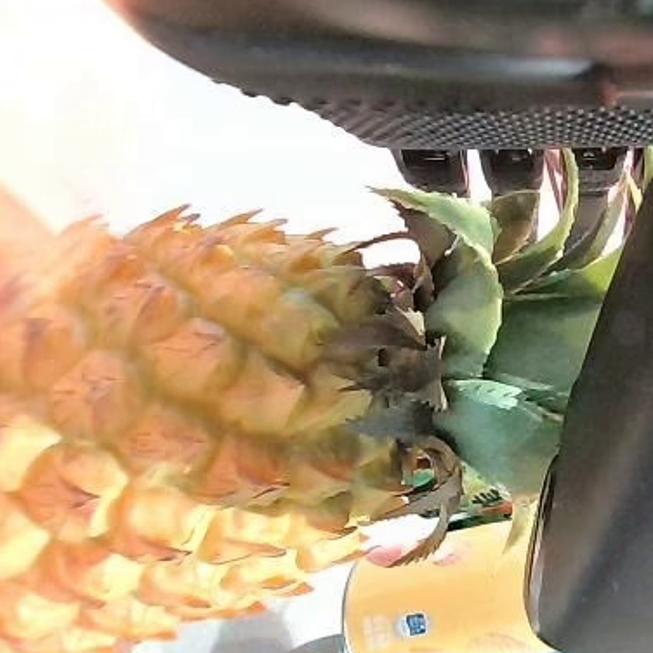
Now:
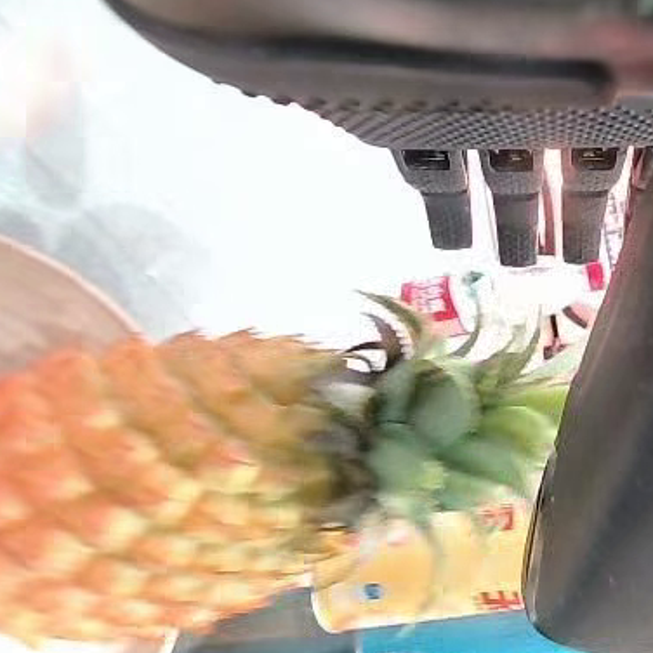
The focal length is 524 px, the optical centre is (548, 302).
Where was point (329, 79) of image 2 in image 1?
on the gripper
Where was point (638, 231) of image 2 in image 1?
on the gripper
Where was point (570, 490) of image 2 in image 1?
on the gripper
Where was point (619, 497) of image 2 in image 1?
on the gripper
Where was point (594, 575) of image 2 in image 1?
on the gripper
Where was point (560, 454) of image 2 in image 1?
on the gripper
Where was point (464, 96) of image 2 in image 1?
on the gripper
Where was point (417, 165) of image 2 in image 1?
on the gripper
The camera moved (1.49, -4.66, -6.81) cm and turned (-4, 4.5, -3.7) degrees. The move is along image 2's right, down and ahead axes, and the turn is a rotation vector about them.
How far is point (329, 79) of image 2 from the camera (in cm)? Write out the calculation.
In image 1: it moves with the camera, so can't triangulate
Estimated depth ≈ 5.8 cm
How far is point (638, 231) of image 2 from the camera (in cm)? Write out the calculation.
In image 1: it moves with the camera, so can't triangulate
Estimated depth ≈ 6.0 cm
